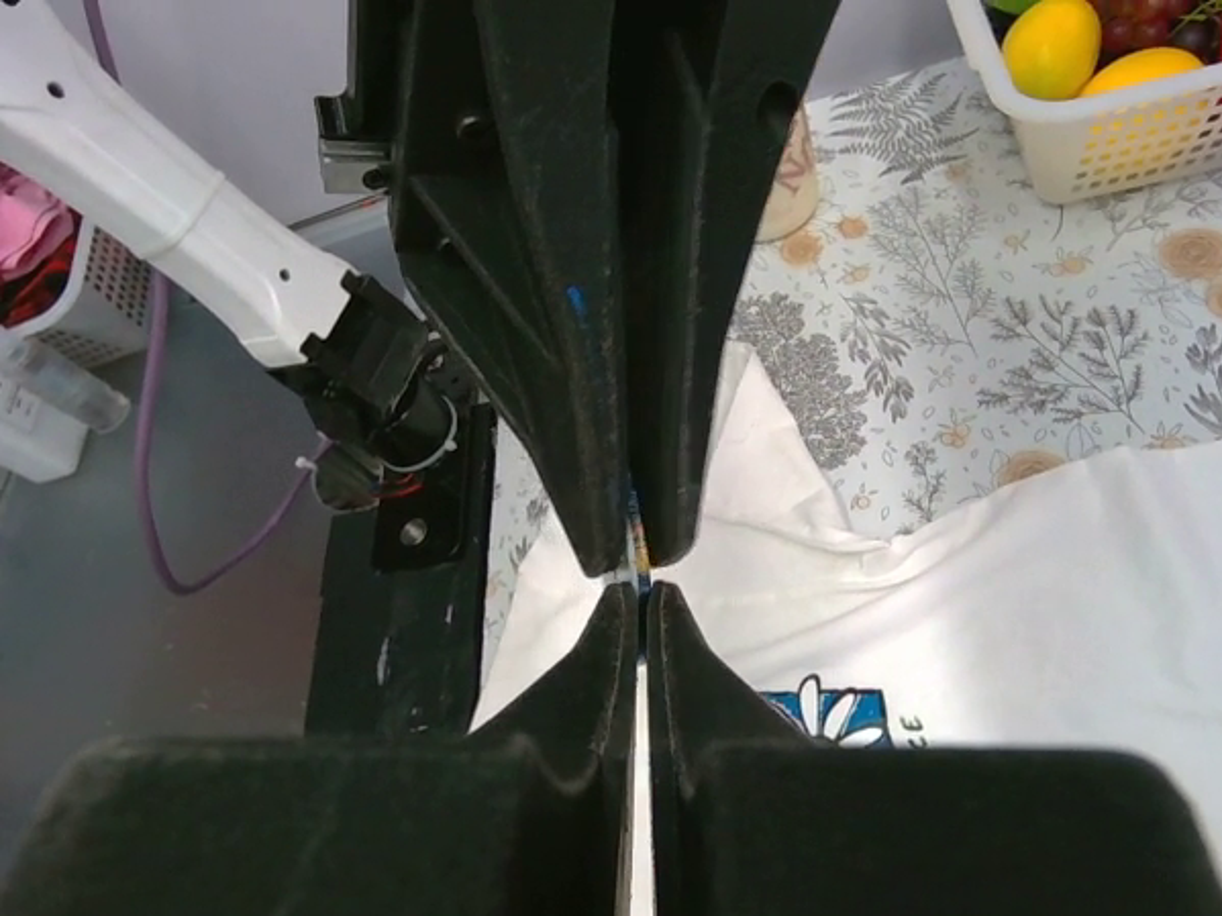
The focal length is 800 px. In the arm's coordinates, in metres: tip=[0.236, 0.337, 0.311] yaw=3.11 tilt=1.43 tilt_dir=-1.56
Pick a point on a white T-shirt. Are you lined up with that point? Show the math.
White T-shirt: pixel (1112, 602)
Spot straight below the gripper: (646, 601)
Gap right in the image ≈ 0.155 m
Gap up in the image ≈ 0.102 m
Image right, in the arm's axes = (cos(yaw), sin(yaw)) = (cos(3.11), sin(3.11)) = (-1.000, 0.032)
Image up, in the arm's axes = (-sin(yaw), cos(yaw)) = (-0.032, -1.000)
Move = gap right * image right + gap up * image up = 0.155 * (-1.000, 0.032) + 0.102 * (-0.032, -1.000) = (-0.158, -0.097) m
Target = tip + move = (0.236, 0.337) + (-0.158, -0.097) = (0.078, 0.240) m
Length of the move = sqrt((-0.158)^2 + (-0.097)^2) = 0.185 m
Lined up (within 0.02 m)? 0.185 >= 0.02, so no
